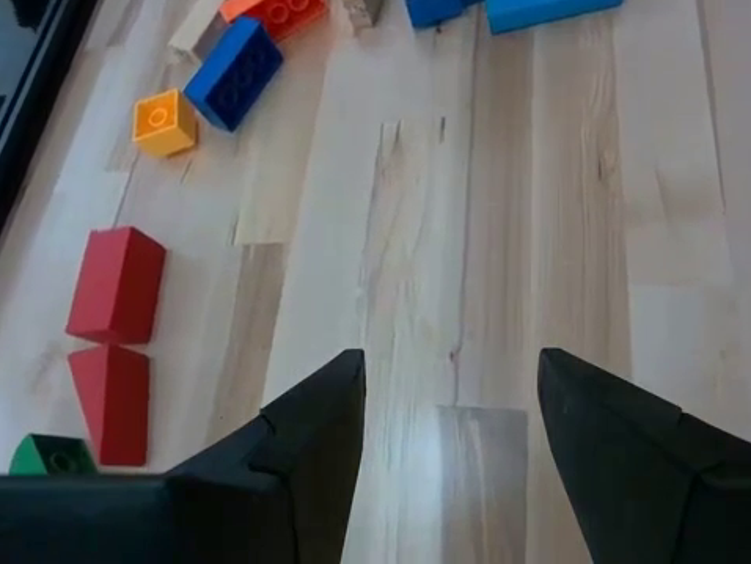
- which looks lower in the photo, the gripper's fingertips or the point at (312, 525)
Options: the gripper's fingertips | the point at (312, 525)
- the point at (312, 525)
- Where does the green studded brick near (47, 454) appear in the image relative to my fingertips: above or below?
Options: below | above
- below
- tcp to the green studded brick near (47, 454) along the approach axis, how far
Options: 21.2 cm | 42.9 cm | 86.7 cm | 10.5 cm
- 10.5 cm
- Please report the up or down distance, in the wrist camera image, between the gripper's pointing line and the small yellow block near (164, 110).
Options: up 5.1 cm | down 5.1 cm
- up 5.1 cm
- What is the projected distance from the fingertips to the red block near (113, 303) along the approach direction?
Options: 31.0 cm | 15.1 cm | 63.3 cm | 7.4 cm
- 15.1 cm
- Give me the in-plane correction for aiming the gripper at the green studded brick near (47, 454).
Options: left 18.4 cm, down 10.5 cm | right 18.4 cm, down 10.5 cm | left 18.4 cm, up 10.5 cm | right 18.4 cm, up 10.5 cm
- left 18.4 cm, down 10.5 cm
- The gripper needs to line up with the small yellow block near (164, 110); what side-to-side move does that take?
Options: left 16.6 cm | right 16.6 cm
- left 16.6 cm
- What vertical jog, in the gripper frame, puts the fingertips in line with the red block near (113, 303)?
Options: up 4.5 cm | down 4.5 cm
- down 4.5 cm
